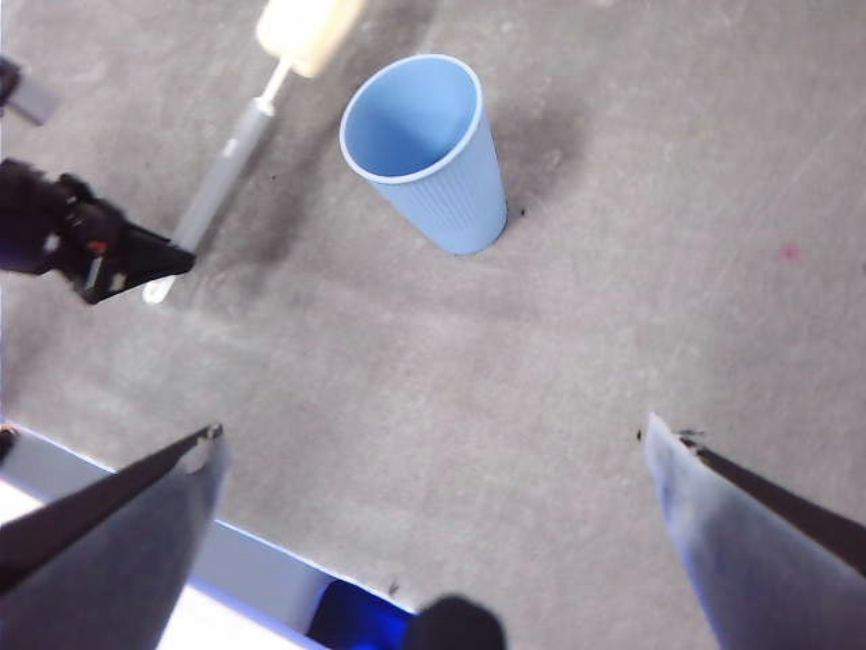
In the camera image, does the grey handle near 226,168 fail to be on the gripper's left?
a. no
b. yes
a. no
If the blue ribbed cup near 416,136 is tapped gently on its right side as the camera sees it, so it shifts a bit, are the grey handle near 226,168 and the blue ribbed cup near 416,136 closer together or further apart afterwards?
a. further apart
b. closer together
b. closer together
